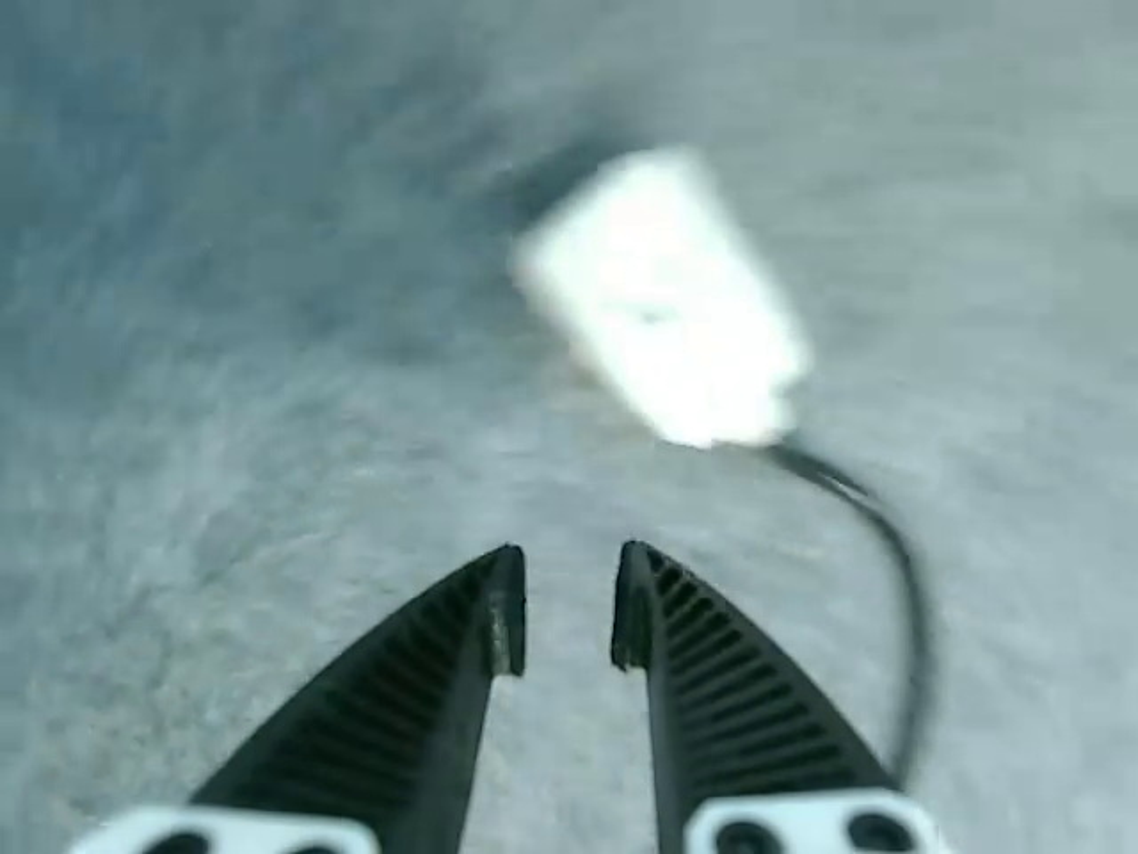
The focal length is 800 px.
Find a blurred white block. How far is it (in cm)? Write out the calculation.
Position in the image: (667, 294)
Edge pixels: (580, 187), (782, 435)
Size in the image = √((782 - 580)² + (435 - 187)²) = 320 px
Real size ≈ 6.7 cm
Depth = focal length · real size / size in the image = 800 · 6.7 / 320 = 16.8 cm
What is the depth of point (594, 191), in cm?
15.6
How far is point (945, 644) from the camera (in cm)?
18.7
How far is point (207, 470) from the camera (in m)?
0.157
